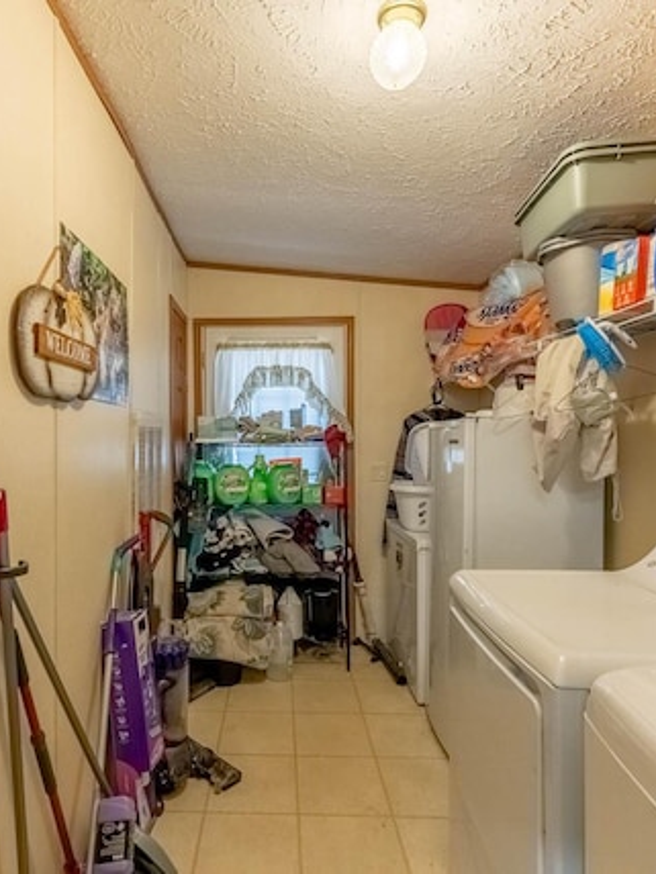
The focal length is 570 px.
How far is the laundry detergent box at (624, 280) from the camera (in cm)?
160.6
